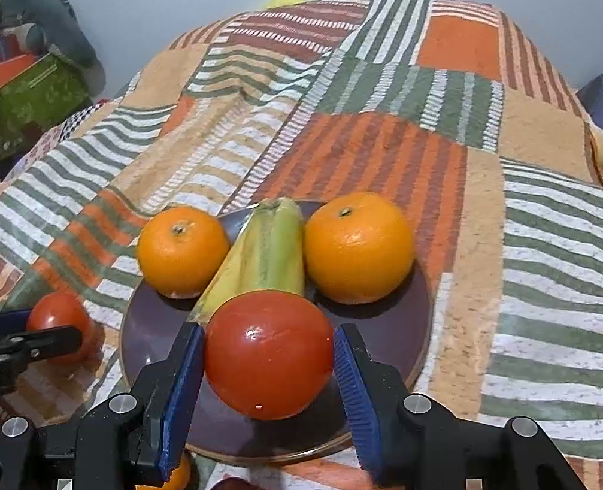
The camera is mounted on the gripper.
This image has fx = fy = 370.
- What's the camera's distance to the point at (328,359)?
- approximately 11.4 cm
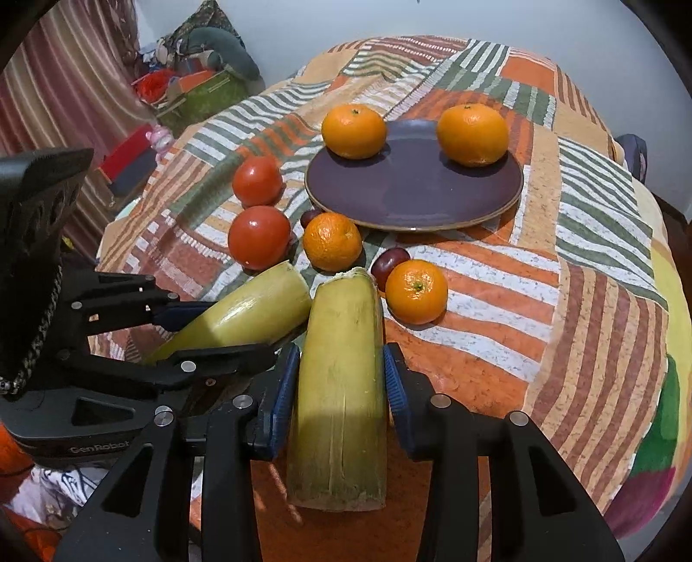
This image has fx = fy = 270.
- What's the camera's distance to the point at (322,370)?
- approximately 9.9 cm
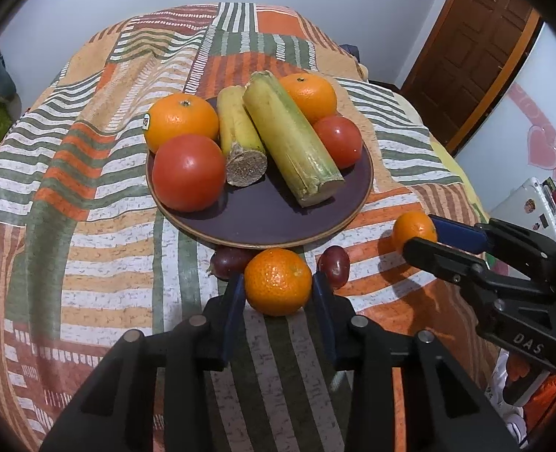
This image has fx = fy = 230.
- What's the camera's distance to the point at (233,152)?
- approximately 14.3 cm
